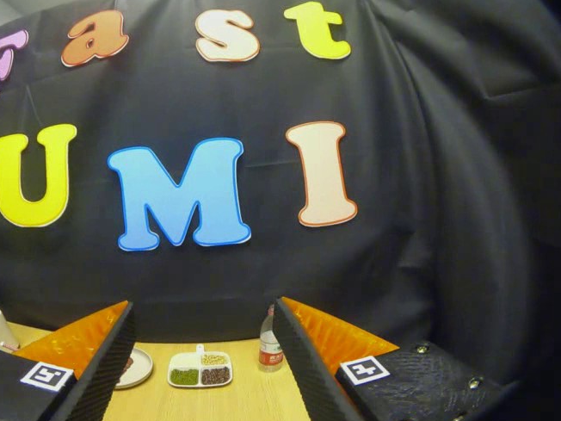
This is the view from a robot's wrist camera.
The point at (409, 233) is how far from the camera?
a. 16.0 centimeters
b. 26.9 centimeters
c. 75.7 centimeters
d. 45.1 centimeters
c. 75.7 centimeters
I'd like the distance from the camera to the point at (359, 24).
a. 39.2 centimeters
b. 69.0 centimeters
b. 69.0 centimeters
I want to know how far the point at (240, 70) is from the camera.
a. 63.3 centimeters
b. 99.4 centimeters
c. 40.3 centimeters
a. 63.3 centimeters
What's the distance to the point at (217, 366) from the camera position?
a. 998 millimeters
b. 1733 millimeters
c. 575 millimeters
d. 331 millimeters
c. 575 millimeters
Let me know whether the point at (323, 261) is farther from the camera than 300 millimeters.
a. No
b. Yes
b. Yes
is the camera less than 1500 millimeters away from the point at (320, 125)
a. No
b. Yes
b. Yes
